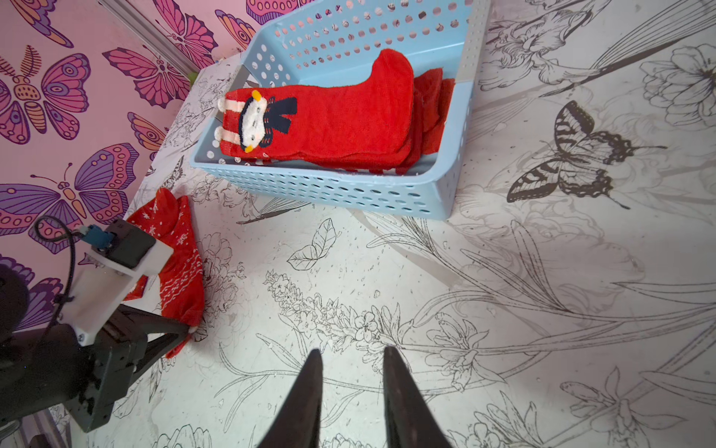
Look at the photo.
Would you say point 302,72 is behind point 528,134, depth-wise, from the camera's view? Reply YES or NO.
YES

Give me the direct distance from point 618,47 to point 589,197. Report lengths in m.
0.125 metres

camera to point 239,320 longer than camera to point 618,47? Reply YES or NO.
YES

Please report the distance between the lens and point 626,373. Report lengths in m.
0.136 metres

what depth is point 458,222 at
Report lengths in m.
0.207 metres

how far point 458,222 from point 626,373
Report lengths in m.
0.120 metres

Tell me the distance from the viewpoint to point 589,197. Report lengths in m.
0.172 metres

